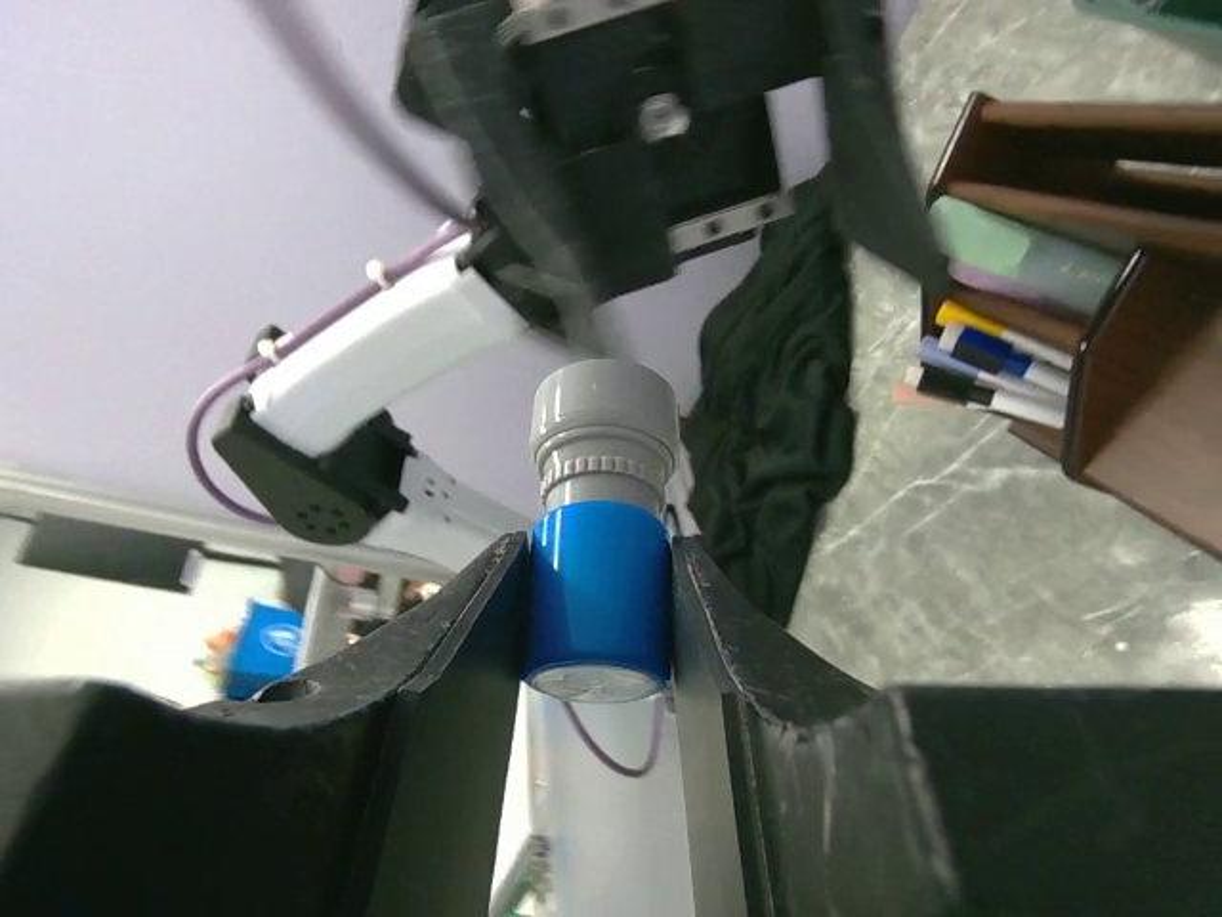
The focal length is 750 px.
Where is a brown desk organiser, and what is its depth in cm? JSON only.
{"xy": [1072, 170], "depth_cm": 33.6}
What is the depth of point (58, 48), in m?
0.63
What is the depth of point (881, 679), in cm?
49.0
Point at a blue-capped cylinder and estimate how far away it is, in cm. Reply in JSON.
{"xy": [604, 434], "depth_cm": 15.1}
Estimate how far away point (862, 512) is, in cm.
55.1
